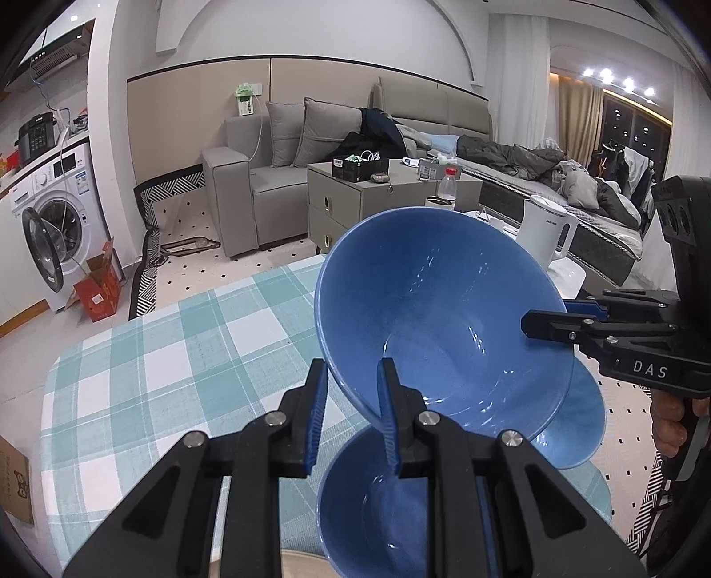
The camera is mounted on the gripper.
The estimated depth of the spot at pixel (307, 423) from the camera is 7.7cm.
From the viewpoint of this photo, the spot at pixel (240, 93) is 133.5cm away.
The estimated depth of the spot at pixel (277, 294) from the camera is 45.4cm.
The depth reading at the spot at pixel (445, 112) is 222.7cm.
